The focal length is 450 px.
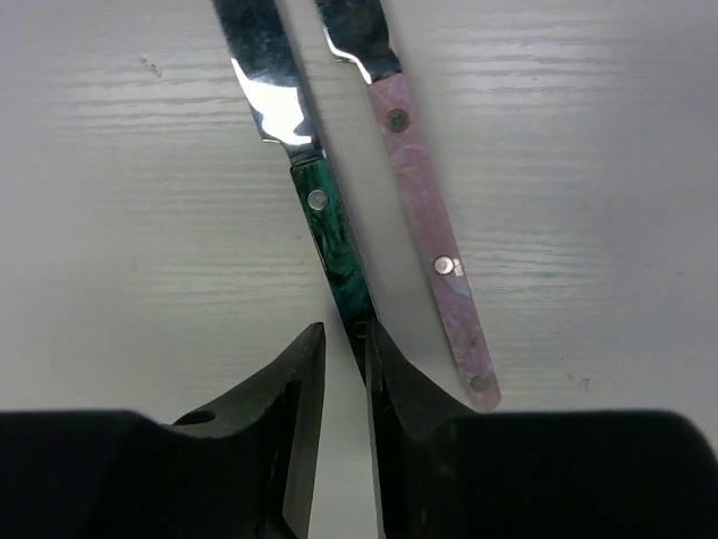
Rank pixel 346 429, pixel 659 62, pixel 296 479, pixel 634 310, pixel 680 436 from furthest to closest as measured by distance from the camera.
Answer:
pixel 346 429 → pixel 634 310 → pixel 659 62 → pixel 296 479 → pixel 680 436

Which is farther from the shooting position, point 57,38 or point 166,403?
point 166,403

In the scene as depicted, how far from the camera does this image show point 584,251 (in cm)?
14.5

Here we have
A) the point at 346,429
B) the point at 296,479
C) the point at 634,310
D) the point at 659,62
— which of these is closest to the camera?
the point at 296,479

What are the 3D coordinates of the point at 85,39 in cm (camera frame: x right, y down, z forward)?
(-8.3, -7.0, 13.5)

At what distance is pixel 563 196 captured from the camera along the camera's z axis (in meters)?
0.140

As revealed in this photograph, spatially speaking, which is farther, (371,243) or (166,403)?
(166,403)

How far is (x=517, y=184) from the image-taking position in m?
0.140

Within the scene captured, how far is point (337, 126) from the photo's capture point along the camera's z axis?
0.137 m

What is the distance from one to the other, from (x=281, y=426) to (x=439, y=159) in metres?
0.096

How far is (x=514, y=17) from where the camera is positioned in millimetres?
124

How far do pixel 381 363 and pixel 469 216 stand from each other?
0.064 metres

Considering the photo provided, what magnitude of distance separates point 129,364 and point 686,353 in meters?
0.207

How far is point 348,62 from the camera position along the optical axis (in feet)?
0.426

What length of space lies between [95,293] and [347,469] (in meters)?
0.121

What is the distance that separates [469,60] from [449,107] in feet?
0.045

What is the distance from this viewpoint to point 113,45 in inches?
5.33

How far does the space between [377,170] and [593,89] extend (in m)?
0.067

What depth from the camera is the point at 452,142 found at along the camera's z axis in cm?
13.6

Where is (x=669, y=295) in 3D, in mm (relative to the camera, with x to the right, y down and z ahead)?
(104, 9, 148)

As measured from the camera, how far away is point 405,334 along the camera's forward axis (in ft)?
0.525

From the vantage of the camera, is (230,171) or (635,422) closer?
(635,422)

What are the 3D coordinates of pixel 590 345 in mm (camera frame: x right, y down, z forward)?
(82, 27, 157)
